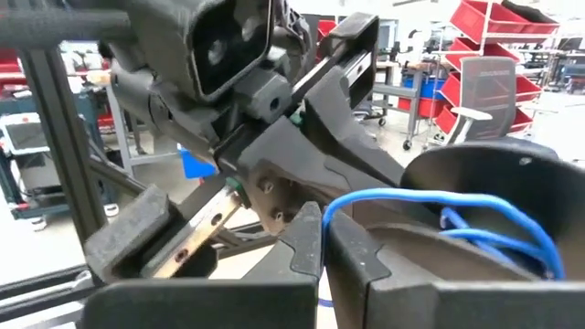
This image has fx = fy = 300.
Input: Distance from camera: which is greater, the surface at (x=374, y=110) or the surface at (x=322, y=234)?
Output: The surface at (x=374, y=110)
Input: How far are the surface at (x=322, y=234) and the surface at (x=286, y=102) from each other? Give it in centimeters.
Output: 6.8 cm
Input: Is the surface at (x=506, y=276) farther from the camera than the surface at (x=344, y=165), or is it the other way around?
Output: The surface at (x=344, y=165)
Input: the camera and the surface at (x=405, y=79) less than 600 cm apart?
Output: Yes
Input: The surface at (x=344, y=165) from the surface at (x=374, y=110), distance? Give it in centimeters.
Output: 411.7 cm
